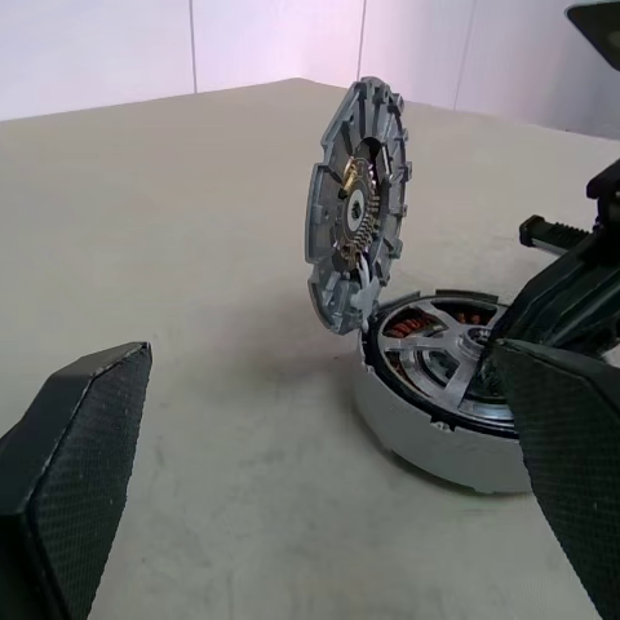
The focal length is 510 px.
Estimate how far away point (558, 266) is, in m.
0.176
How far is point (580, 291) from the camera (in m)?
0.163
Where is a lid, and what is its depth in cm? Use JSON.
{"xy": [357, 207], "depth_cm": 16.1}
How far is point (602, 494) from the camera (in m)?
0.070
